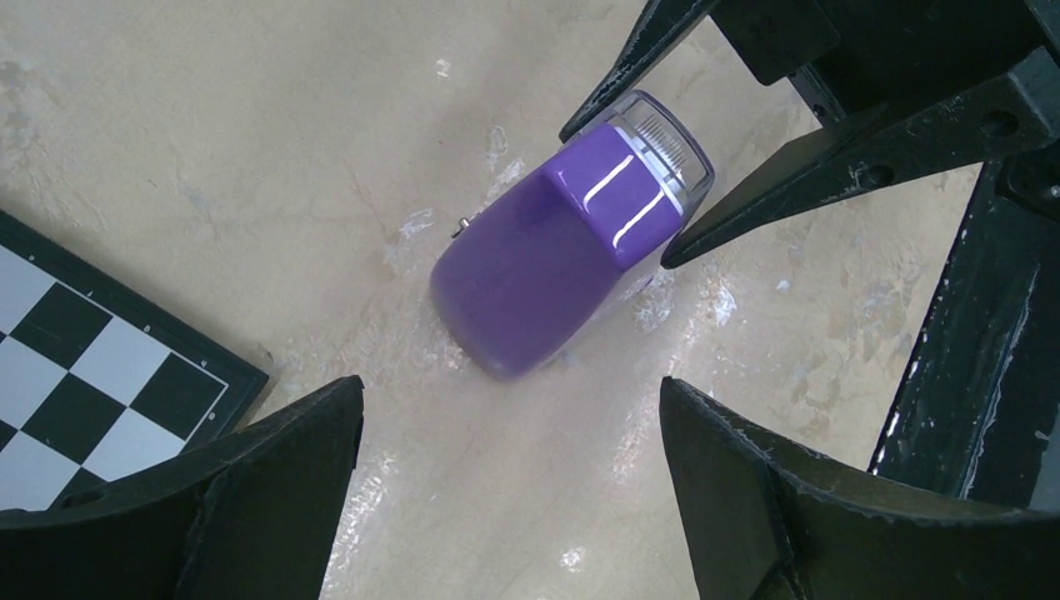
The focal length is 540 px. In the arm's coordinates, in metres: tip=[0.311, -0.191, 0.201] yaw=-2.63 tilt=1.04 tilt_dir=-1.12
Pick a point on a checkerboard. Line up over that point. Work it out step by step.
Checkerboard: pixel (115, 393)
Where the gripper would land: (488, 401)
Error right in the picture ≈ -0.200 m
Error up in the picture ≈ 0.002 m
Picture right, in the arm's axes = (cos(yaw), sin(yaw)) = (cos(-2.63), sin(-2.63)) = (-0.872, -0.490)
Picture up, in the arm's axes = (-sin(yaw), cos(yaw)) = (0.490, -0.872)
Move = error right × picture right + error up × picture up = -0.200 × (-0.872, -0.490) + 0.002 × (0.490, -0.872) = (0.175, 0.096) m
New position = tip + move = (0.311, -0.191) + (0.175, 0.096) = (0.486, -0.095) m
Length of the move = √(0.175² + 0.096²) = 0.200 m
Lined up already (within 0.02 m)? 0.200 ≥ 0.02, so no
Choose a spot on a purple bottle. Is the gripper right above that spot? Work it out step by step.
Purple bottle: pixel (594, 211)
Where the gripper would land: (488, 401)
Error right in the picture ≈ 0.022 m
Error up in the picture ≈ 0.050 m
Picture right, in the arm's axes = (cos(yaw), sin(yaw)) = (cos(-2.63), sin(-2.63)) = (-0.872, -0.490)
Picture up, in the arm's axes = (-sin(yaw), cos(yaw)) = (0.490, -0.872)
Move = error right × picture right + error up × picture up = 0.022 × (-0.872, -0.490) + 0.050 × (0.490, -0.872) = (0.005, -0.054) m
New position = tip + move = (0.311, -0.191) + (0.005, -0.054) = (0.316, -0.245) m
Length of the move = √(0.005² + (-0.054)²) = 0.054 m
Lined up (within 0.02 m)? 0.054 ≥ 0.02, so no
